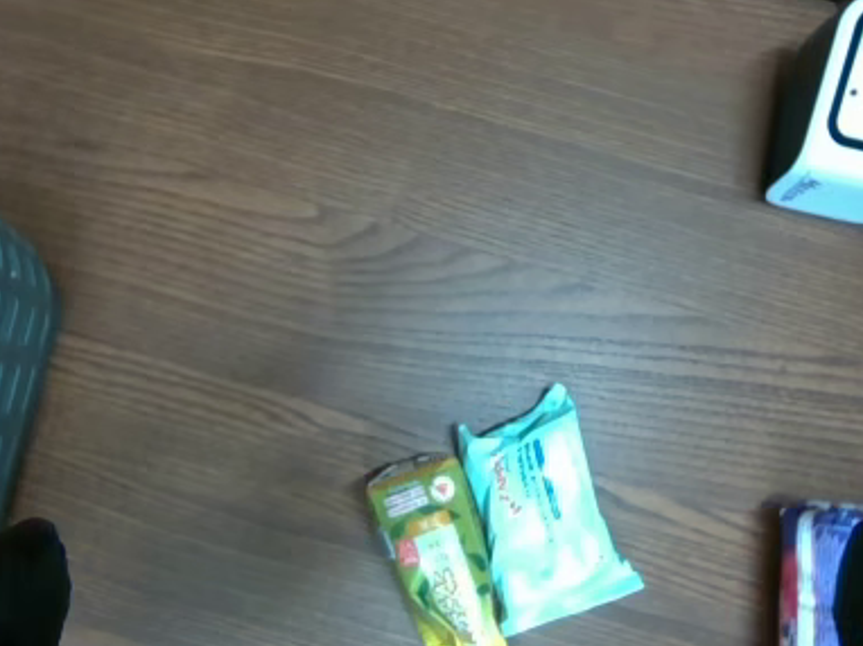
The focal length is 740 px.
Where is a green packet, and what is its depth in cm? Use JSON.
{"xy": [419, 491], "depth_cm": 41.5}
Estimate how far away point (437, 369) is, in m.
0.468
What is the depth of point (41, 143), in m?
0.469
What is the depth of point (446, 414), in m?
0.464
